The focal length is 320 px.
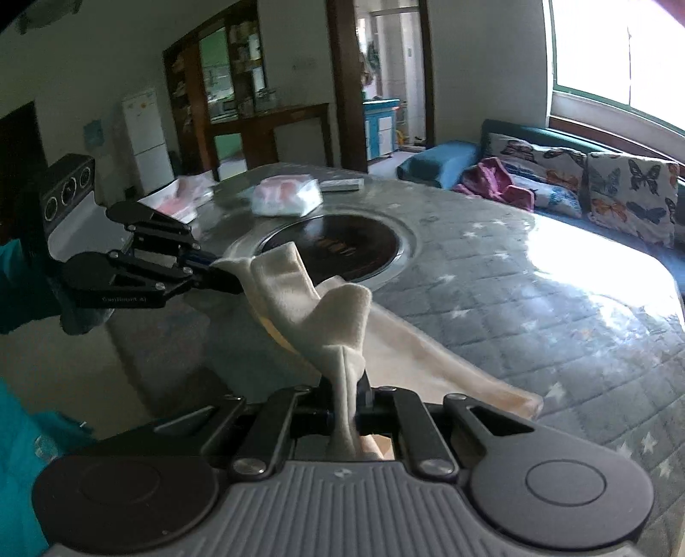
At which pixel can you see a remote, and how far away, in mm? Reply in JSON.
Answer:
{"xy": [343, 185], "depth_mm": 713}

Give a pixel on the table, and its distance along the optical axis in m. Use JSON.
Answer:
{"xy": [535, 291], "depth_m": 0.378}

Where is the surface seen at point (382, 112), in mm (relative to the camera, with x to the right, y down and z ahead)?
(420, -1978, 2992)

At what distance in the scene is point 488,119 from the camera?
63.72 inches

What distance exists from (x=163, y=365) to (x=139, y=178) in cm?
424.6

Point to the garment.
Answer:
(330, 308)

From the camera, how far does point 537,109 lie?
1.43m

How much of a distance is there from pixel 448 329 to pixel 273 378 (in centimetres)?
19.6

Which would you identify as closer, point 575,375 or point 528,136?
point 575,375

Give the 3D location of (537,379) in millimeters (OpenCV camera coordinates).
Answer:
(195, 84, 269)

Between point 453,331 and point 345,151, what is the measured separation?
2517mm

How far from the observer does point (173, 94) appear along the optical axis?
11.306ft

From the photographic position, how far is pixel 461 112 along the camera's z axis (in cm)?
174.4

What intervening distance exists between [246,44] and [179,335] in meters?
3.62

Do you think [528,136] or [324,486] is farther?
[528,136]

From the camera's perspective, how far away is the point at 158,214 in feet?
0.84

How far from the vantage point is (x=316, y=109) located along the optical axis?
7.569 feet

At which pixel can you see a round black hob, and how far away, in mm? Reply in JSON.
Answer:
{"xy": [343, 248], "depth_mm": 506}

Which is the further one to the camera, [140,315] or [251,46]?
[251,46]

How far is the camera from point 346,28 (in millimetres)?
1871

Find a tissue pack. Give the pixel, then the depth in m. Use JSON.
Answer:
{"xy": [287, 195], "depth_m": 0.586}

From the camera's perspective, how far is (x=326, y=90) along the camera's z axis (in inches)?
88.06
